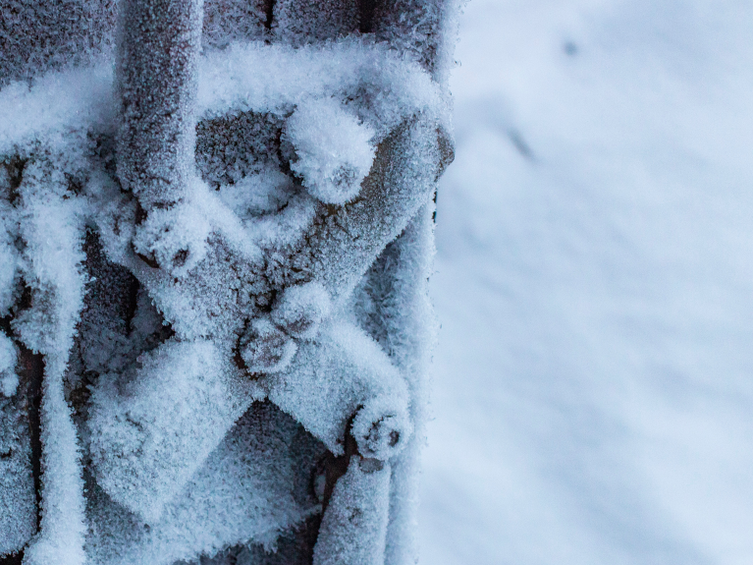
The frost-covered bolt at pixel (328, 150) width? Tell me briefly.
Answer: 1.1 in, roughly.
